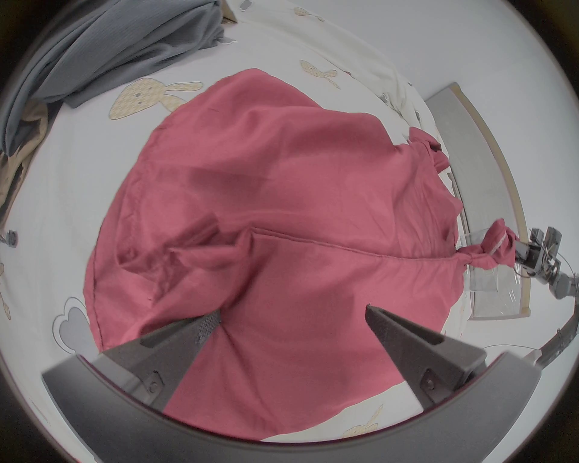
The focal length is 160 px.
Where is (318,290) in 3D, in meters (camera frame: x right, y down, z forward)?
(0.019, 0.038, 0.098)

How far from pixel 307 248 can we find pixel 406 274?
0.143 m

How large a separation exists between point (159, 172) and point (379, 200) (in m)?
0.170

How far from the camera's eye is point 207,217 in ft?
0.244

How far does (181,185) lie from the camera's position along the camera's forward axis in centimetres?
7.1

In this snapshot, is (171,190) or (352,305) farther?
(352,305)

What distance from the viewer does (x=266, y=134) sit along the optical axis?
91mm

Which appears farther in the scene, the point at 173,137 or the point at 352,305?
the point at 352,305

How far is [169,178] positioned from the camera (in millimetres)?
68

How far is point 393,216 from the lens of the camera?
135 millimetres

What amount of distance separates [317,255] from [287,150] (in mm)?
75

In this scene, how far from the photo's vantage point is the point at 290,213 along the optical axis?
98 millimetres

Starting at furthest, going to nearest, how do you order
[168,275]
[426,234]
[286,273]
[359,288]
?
[426,234] > [359,288] > [286,273] > [168,275]

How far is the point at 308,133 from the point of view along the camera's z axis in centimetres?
10.6

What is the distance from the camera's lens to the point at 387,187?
141 millimetres

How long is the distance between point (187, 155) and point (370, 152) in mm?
177

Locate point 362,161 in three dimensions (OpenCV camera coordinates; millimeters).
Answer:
(77, -74, 146)

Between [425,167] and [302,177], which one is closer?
[302,177]

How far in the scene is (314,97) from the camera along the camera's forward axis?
163 mm

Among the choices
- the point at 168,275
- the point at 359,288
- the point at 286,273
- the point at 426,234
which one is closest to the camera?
the point at 168,275

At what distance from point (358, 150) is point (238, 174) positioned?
12.6 cm

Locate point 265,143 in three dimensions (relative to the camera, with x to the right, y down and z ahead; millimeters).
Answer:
(-15, -57, 92)

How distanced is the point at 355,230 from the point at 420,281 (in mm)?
153
